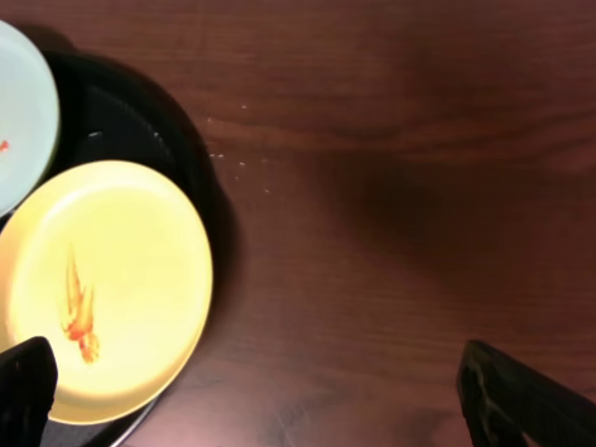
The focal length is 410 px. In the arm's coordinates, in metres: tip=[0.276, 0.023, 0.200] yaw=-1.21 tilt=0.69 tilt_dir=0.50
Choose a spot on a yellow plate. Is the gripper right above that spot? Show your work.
Yellow plate: at (97, 291)
Spot straight below the gripper: (284, 347)
Error right in the image ≈ -0.137 m
Error up in the image ≈ 0.039 m
Image right, in the arm's axes = (cos(yaw), sin(yaw)) = (cos(-1.21), sin(-1.21)) = (0.353, -0.936)
Image up, in the arm's axes = (-sin(yaw), cos(yaw)) = (0.936, 0.353)
Move = error right × image right + error up × image up = -0.137 × (0.353, -0.936) + 0.039 × (0.936, 0.353) = (-0.012, 0.142) m
Goal = tip + move = (0.276, 0.023) + (-0.012, 0.142) = (0.264, 0.165) m
Distance to move = √((-0.012)² + 0.142²) = 0.143 m
Lined up (within 0.02 m)? 0.143 ≥ 0.02, so no
